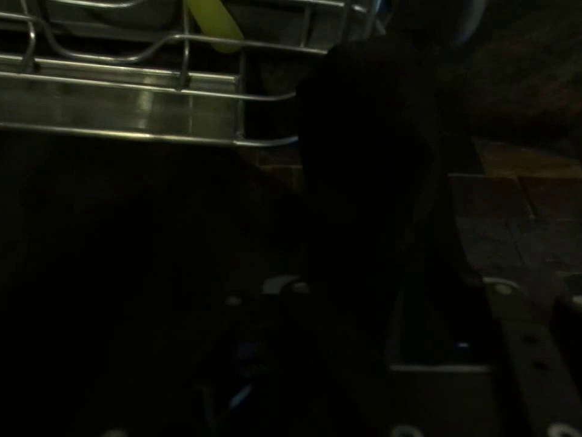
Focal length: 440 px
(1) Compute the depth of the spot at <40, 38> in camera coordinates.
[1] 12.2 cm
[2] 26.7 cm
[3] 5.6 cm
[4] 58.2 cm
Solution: 2
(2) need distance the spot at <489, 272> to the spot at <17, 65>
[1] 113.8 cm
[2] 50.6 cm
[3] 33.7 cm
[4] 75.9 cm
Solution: 3
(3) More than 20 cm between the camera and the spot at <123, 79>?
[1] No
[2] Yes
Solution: 2
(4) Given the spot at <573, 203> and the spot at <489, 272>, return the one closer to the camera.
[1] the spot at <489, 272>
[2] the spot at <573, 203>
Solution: 1
